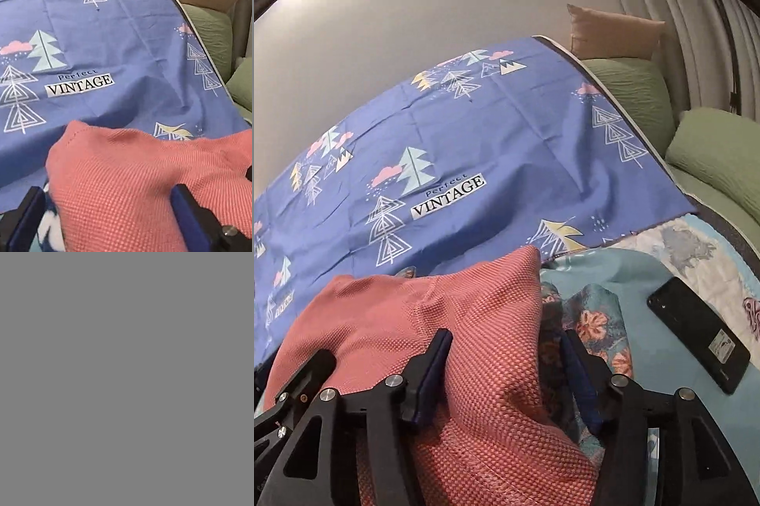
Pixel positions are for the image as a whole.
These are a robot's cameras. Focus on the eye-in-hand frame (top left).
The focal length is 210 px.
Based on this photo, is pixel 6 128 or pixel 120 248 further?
pixel 6 128

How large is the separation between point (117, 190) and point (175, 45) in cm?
68.9

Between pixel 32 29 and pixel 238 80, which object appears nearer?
pixel 32 29

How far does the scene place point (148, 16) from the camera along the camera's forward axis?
69.3cm

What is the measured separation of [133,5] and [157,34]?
14.9cm

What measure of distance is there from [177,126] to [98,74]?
8.99 inches

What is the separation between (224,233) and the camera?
0.07 m

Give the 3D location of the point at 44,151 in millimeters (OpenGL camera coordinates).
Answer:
(-140, -44, -350)

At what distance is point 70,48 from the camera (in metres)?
0.54

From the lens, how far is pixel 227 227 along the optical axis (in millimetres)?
70

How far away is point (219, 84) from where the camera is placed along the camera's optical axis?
2.268ft

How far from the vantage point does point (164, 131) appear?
18.62 inches

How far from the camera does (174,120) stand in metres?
0.51

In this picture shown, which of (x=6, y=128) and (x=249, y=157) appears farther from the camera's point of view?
(x=6, y=128)

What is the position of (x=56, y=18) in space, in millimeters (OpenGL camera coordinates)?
(-203, 329, -566)

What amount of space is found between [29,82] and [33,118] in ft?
0.33

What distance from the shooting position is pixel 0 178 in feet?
0.97

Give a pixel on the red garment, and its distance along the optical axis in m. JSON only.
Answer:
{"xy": [149, 229], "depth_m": 0.072}
